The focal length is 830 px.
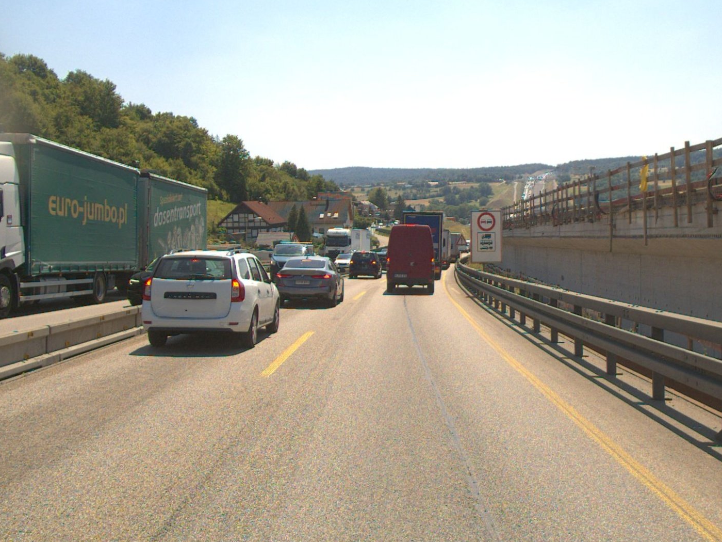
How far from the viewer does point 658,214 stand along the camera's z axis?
2336cm

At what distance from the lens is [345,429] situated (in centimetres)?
756

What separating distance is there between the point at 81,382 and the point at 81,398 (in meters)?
1.19

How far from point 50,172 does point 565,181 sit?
2234 cm

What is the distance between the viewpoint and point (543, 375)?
1075 centimetres

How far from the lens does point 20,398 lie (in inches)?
349

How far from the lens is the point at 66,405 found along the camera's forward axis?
8.59 metres

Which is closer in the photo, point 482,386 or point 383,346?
point 482,386

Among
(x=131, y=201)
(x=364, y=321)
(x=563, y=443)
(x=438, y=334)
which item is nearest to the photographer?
(x=563, y=443)

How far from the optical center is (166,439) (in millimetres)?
7133

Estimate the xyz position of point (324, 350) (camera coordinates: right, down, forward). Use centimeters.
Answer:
(-59, 121, 1353)

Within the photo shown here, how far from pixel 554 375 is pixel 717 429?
343cm

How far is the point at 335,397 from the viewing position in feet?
29.8

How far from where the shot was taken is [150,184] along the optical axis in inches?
1147

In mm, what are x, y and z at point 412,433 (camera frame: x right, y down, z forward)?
(458, 1357, 7323)

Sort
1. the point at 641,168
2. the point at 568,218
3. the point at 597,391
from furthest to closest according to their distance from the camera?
the point at 568,218 → the point at 641,168 → the point at 597,391

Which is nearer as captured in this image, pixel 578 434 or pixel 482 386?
pixel 578 434

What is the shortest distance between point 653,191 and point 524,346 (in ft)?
38.3

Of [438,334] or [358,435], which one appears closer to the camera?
[358,435]

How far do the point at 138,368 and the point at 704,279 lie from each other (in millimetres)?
17198

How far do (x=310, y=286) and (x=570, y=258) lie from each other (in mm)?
21848

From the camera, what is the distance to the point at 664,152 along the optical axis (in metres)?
22.5

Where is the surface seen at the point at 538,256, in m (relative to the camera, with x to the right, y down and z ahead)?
(11.33, -0.86, 52.50)
